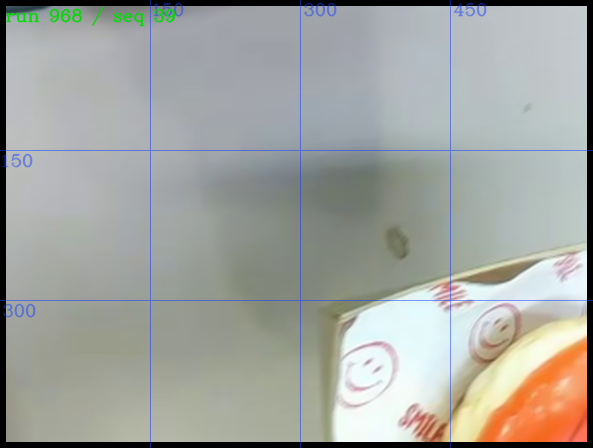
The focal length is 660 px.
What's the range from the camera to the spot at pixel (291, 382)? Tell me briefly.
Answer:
0.337 m.
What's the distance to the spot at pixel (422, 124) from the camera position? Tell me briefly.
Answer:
Depth: 0.324 m.
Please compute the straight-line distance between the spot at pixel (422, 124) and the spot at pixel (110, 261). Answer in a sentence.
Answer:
That's roughly 0.171 m.
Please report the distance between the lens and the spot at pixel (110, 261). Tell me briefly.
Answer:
Depth: 0.324 m.
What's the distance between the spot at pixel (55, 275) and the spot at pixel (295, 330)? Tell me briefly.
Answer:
Somewhere around 0.128 m.
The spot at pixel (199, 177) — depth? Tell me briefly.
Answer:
Roughly 0.321 m.
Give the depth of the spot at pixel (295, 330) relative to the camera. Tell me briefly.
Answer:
Estimated at 0.333 m.
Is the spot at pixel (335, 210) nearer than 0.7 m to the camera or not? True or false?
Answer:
True.
